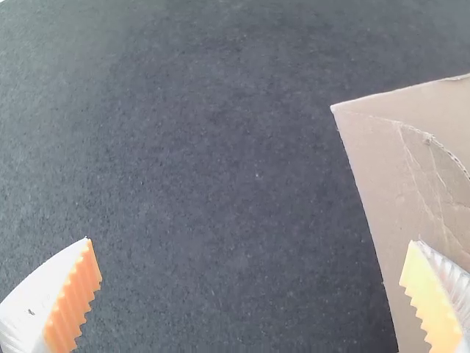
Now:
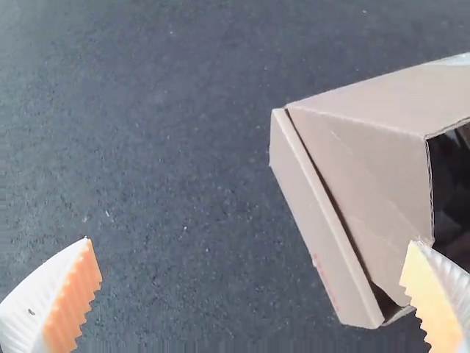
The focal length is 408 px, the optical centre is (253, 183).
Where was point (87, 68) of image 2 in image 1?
[151, 200]
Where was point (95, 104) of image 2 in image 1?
[162, 254]
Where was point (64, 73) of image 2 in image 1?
[122, 199]
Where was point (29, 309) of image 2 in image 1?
on the gripper
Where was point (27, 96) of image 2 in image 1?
[73, 215]
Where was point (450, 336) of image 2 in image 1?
on the gripper
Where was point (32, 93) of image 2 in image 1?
[80, 214]
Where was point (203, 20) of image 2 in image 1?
[295, 166]
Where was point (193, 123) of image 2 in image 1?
[279, 302]
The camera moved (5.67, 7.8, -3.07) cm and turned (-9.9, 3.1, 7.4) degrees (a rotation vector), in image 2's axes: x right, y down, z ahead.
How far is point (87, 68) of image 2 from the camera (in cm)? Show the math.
Same point in image 1: (151, 200)
Lens distortion: too large to triangulate
Estimated depth ≈ 33.0 cm
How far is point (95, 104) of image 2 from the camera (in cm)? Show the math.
Same point in image 1: (162, 254)
Lens distortion: too large to triangulate
Estimated depth ≈ 31.6 cm
